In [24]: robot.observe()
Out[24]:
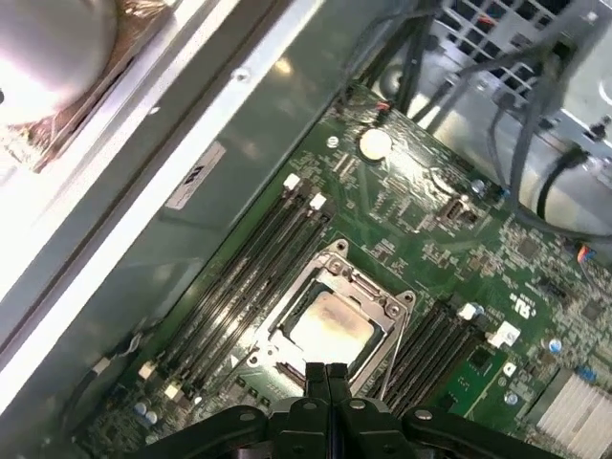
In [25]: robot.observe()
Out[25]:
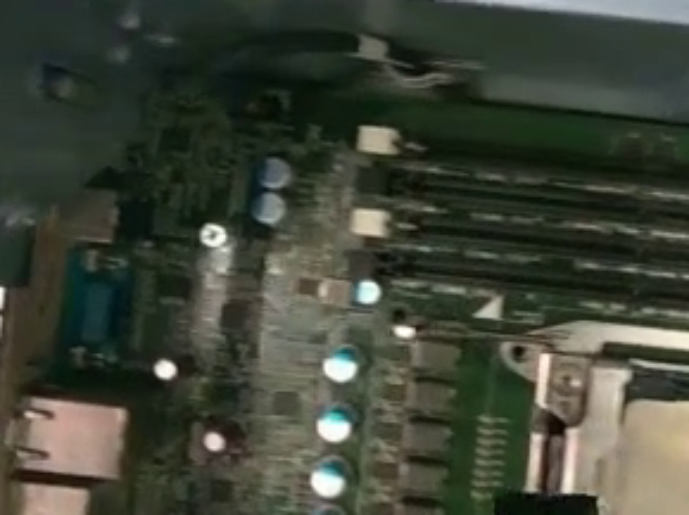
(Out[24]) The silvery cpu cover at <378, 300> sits 246mm from the camera.
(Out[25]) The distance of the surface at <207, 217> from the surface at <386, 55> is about 72mm.
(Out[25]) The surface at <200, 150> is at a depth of 253mm.
